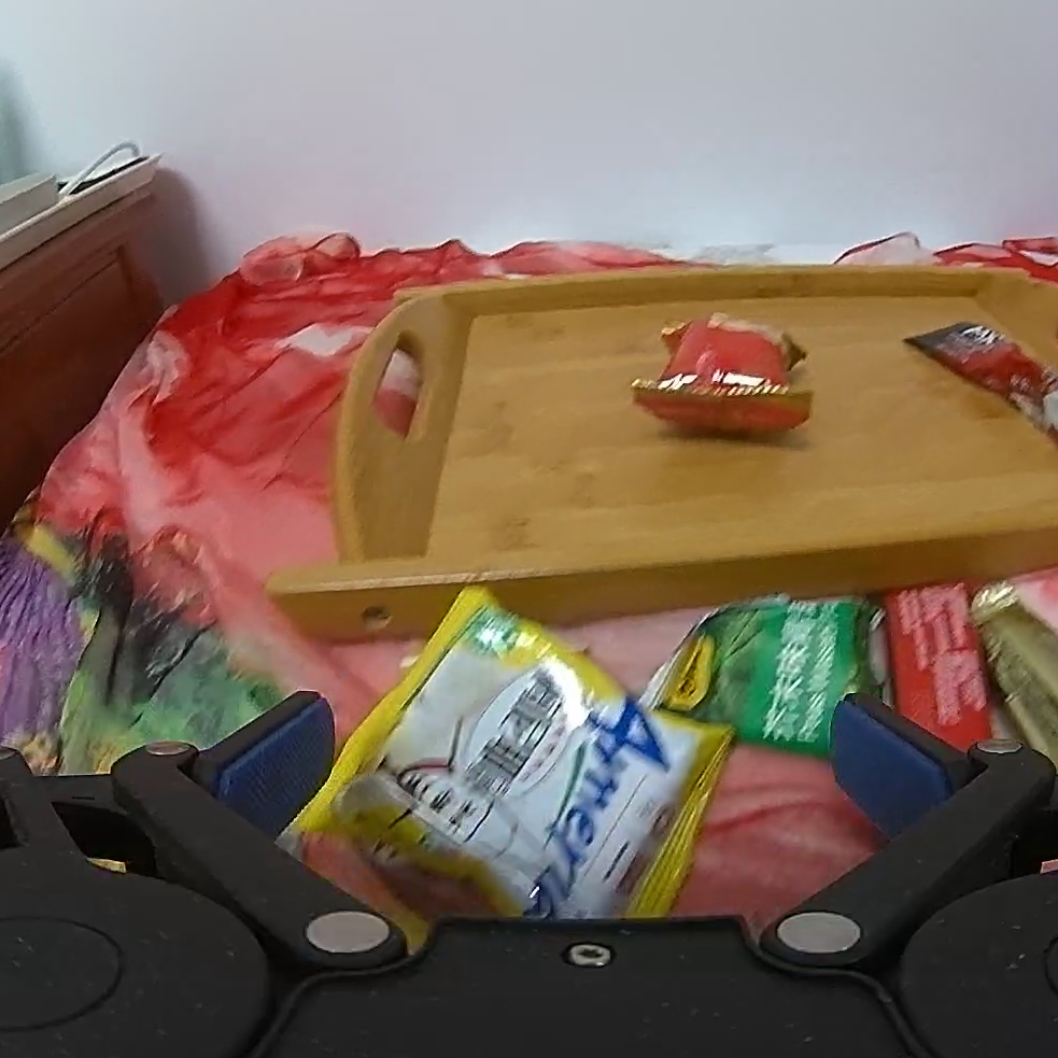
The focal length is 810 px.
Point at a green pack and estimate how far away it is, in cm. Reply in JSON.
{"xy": [777, 673], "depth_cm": 20.2}
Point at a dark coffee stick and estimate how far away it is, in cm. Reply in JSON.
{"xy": [1035, 401], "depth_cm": 30.6}
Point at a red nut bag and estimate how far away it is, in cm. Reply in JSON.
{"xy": [722, 371], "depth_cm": 29.3}
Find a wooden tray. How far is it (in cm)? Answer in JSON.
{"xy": [548, 494], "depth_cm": 29.0}
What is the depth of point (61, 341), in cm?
43.5
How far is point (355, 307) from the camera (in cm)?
50.8
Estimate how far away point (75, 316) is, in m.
0.451
